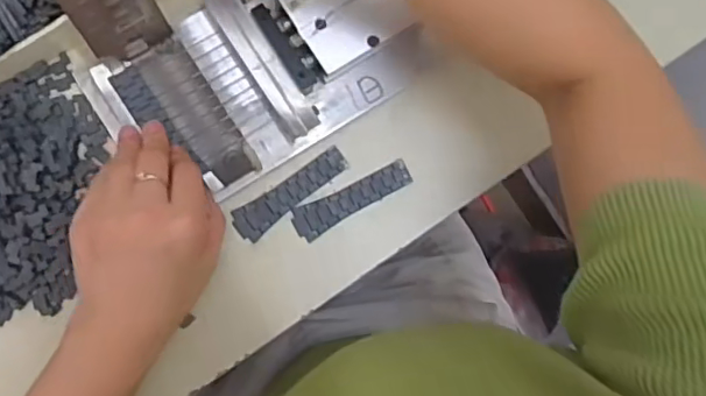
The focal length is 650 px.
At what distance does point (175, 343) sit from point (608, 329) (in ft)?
0.87

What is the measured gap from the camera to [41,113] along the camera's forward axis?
1.358ft

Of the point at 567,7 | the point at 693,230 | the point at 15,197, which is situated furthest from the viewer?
the point at 15,197

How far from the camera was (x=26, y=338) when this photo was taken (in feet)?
1.47

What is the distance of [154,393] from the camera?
413mm

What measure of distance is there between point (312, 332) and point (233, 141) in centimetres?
20.9

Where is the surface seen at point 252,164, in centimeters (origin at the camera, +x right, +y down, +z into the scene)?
(-6.5, -2.1, 41.9)

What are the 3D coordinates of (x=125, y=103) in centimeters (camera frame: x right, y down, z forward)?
(-14.3, -6.0, 40.9)

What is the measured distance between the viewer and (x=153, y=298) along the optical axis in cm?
36.2

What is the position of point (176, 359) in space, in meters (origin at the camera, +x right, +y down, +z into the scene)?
(-0.114, 0.104, 0.420)

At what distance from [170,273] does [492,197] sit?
0.90 m

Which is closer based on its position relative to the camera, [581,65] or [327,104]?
[581,65]

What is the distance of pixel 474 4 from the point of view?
1.132 ft

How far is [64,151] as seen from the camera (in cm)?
41.3

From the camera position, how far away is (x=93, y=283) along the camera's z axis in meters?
0.35

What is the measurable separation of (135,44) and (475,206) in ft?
2.88

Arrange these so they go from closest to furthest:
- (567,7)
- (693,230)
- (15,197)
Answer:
(693,230) < (567,7) < (15,197)

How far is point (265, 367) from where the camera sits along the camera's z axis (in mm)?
540

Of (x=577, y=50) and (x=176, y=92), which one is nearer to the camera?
(x=577, y=50)

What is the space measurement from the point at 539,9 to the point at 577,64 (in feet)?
0.11

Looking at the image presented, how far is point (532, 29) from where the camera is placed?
1.102 feet

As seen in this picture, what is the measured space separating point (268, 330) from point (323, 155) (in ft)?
0.40
